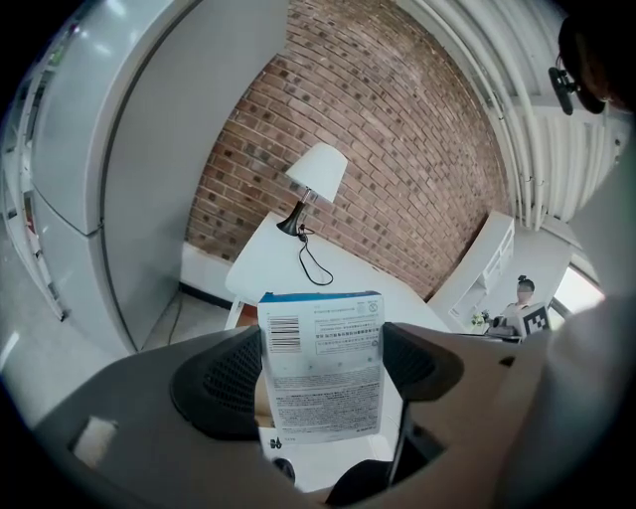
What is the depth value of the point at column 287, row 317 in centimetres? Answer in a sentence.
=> Measured from the camera, the point at column 287, row 317 is 8.1cm away.
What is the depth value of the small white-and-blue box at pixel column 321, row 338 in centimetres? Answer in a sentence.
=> Measured from the camera, the small white-and-blue box at pixel column 321, row 338 is 8.1cm away.
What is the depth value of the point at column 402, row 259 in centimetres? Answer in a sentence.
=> Measured from the camera, the point at column 402, row 259 is 111.0cm away.
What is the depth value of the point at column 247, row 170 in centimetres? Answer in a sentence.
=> Measured from the camera, the point at column 247, row 170 is 64.2cm away.
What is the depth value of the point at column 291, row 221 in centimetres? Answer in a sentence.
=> Measured from the camera, the point at column 291, row 221 is 60.4cm away.
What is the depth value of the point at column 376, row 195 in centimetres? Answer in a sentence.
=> Measured from the camera, the point at column 376, row 195 is 83.2cm away.
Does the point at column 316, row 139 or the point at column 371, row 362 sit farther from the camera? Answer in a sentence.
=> Of the point at column 316, row 139 and the point at column 371, row 362, the more remote from the camera is the point at column 316, row 139.
